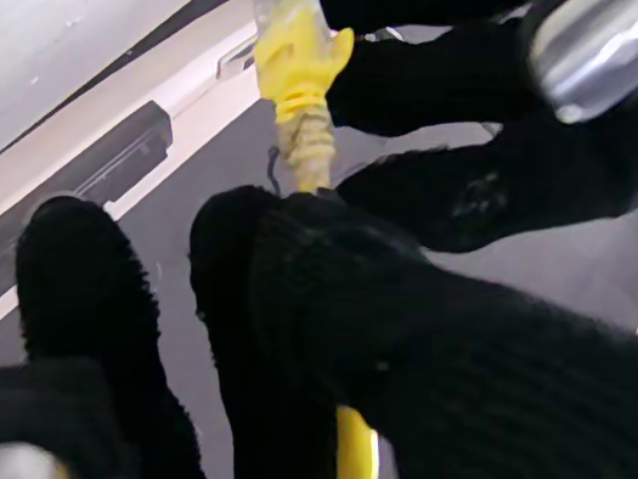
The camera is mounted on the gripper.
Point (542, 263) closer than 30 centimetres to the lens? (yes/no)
no
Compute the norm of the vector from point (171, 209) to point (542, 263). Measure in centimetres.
39.5 centimetres
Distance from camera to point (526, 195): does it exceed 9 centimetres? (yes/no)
yes
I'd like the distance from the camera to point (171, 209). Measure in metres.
0.543 metres
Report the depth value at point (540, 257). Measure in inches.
28.8 inches
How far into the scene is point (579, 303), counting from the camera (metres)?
0.725 metres
